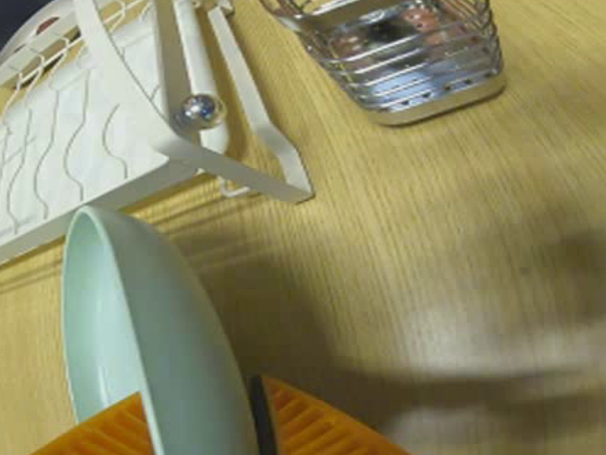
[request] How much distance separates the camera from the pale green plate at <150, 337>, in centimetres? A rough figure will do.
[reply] 10 centimetres
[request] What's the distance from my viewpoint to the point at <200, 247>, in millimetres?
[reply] 259 millimetres
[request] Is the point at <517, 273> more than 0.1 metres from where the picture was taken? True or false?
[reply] True
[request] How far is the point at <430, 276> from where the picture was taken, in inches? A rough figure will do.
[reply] 8 inches
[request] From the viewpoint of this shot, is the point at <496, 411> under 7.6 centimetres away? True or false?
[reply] False
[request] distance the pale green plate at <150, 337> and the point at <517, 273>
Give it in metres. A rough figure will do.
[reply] 0.16 metres
